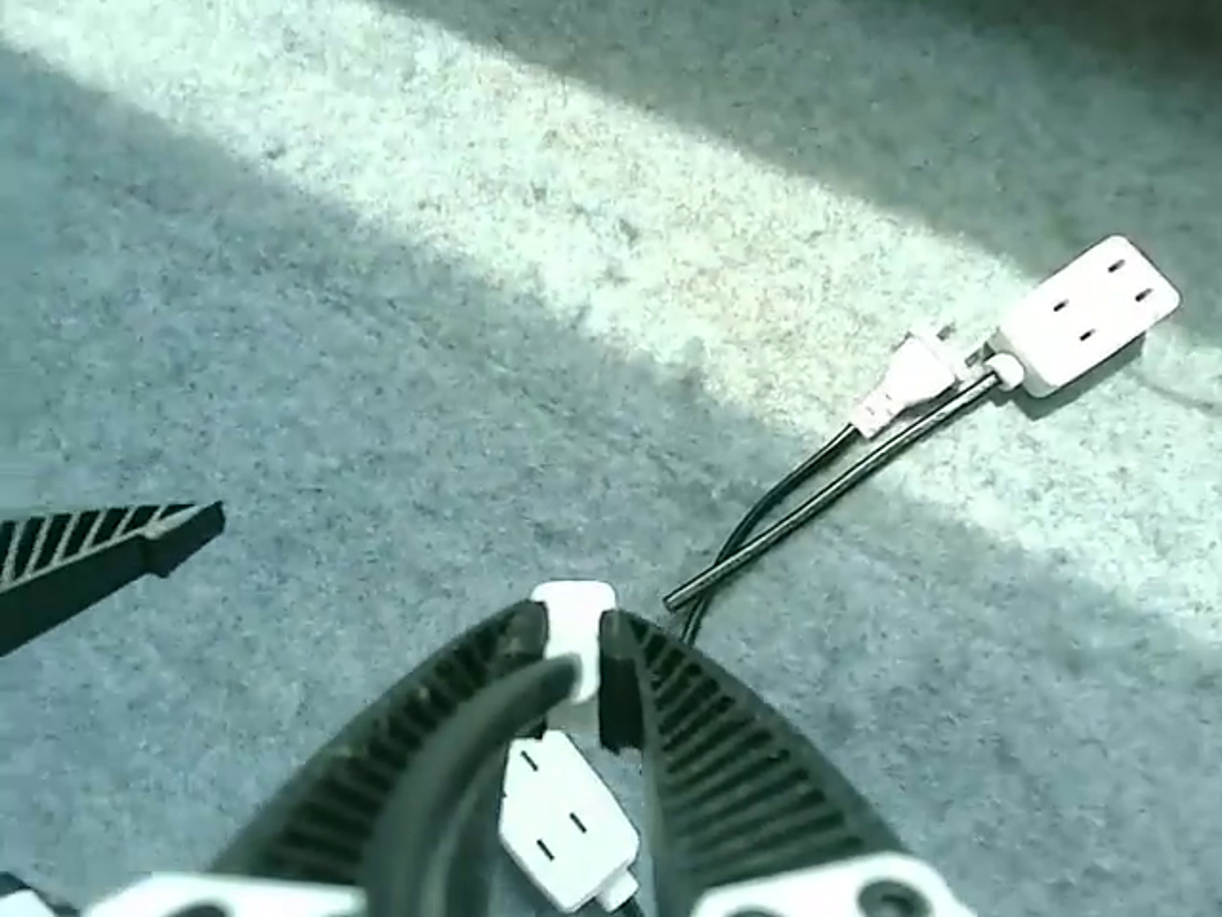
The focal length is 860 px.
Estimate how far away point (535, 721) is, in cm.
10.9
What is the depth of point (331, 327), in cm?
29.5
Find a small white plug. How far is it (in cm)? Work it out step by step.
Pixel: (923, 371)
Opposite edges: (860, 433), (945, 348)
Size in the image = √((945 − 860)² + (433 − 348)²) = 120 px
True size ≈ 3.8 cm
Distance from the camera = focal length × true size / size in the image = 860 × 3.8 / 120 = 27.2 cm
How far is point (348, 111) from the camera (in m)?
0.314
